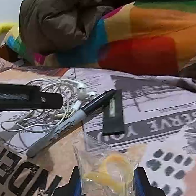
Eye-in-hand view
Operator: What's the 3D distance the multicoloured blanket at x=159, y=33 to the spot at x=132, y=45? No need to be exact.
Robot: They're about 6 cm apart.
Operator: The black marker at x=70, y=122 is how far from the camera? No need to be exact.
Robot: Looks like 21 cm.
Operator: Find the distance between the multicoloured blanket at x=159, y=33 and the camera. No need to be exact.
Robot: It's 32 cm away.
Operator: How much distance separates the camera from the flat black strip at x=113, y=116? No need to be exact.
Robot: That's 21 cm.
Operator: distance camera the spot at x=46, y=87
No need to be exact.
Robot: Estimated at 31 cm.
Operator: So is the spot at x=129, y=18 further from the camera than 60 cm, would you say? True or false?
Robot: False
